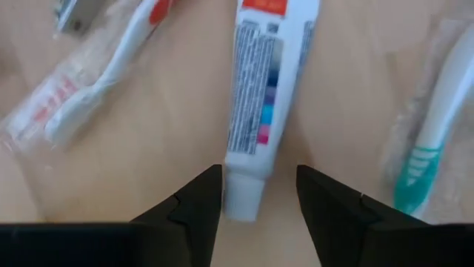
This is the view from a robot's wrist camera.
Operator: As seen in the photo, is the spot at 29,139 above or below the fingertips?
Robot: above
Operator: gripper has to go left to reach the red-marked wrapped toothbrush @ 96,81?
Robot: yes
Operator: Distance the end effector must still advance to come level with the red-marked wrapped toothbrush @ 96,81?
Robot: 14mm
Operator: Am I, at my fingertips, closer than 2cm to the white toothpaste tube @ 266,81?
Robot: no
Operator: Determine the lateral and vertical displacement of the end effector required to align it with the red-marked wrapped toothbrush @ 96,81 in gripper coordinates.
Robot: left by 75mm, up by 41mm
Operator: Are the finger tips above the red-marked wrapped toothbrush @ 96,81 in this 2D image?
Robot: no
